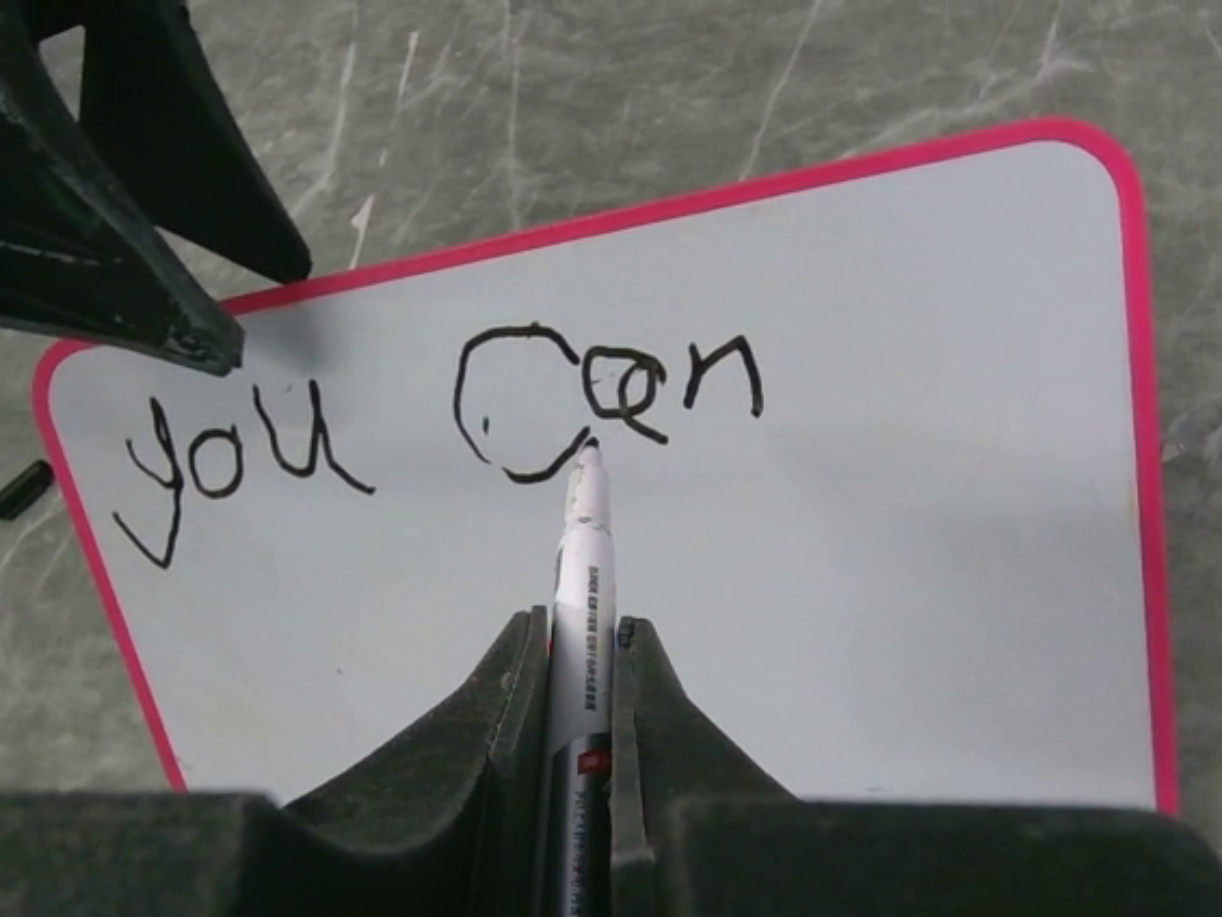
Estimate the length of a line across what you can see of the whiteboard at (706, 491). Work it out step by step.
True size ≈ 34.8 cm
Endpoints: (81, 534), (1158, 461)
Size in pixels = √((1158 − 81)² + (534 − 461)²) = 1079 px
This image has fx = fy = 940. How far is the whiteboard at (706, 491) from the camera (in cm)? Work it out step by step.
Distance from the camera = focal length × true size ÷ size in pixels = 940 × 34.8 ÷ 1079 = 30.3 cm
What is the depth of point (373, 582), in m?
0.32
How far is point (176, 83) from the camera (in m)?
0.28
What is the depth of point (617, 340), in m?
0.28
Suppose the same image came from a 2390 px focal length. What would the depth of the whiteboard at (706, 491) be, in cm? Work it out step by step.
Distance from the camera = focal length × true size ÷ size in pixels = 2390 × 34.8 ÷ 1079 = 77.1 cm
